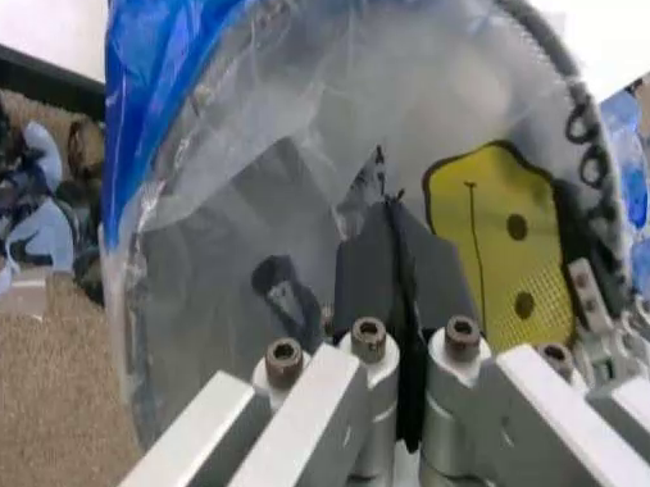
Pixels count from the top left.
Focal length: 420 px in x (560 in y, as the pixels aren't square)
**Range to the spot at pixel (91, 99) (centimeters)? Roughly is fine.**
about 48 cm

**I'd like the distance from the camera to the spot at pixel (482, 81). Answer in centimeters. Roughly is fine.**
about 21 cm

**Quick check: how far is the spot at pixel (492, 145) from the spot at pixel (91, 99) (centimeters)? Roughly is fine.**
about 44 cm

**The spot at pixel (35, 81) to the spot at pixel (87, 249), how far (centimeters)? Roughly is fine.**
about 15 cm

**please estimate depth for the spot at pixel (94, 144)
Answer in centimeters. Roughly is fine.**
about 50 cm

